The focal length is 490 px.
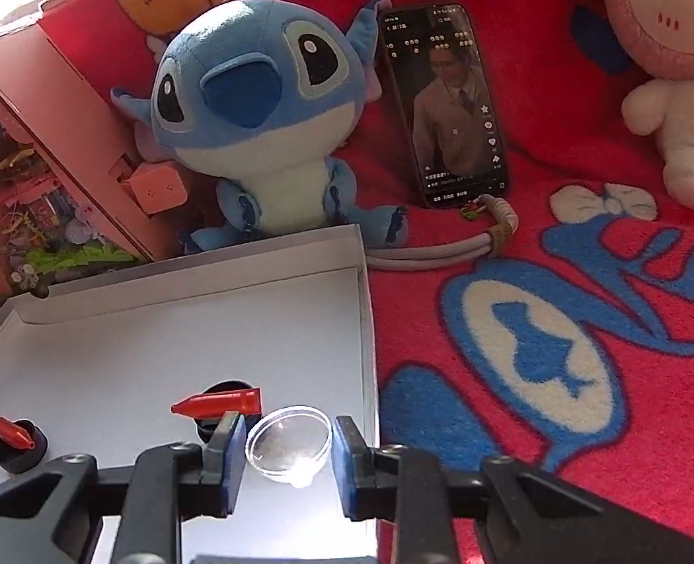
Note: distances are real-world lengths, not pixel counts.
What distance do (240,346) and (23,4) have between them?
58.6cm

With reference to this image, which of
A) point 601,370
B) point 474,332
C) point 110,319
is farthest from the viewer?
point 110,319

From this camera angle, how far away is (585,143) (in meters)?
0.372

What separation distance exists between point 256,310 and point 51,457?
6.32 inches

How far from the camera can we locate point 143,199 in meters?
0.343

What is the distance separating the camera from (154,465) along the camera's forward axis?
3.24 inches

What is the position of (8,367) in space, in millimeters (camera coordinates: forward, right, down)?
(313, -261, 65)

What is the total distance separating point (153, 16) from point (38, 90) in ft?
0.377

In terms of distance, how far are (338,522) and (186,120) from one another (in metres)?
0.245

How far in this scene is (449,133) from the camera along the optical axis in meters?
0.373

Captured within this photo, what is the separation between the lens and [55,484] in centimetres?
7.1

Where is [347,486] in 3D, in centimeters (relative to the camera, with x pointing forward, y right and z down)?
(9.3, 0.1, 4.1)

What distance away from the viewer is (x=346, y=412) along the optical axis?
23.7 centimetres

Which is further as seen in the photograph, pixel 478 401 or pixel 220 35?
pixel 220 35

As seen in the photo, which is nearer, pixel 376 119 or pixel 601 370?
pixel 601 370

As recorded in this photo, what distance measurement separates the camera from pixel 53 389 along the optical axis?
0.940ft

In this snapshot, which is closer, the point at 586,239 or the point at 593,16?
the point at 586,239

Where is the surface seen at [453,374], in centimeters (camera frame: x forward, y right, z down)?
(24.3, 5.4, 4.6)

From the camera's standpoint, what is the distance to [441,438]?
0.217 metres

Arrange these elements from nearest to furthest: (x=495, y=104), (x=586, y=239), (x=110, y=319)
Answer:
(x=586, y=239)
(x=110, y=319)
(x=495, y=104)

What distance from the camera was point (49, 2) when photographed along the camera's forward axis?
343 millimetres

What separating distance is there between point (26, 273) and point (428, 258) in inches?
12.41

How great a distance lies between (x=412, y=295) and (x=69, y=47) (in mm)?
347
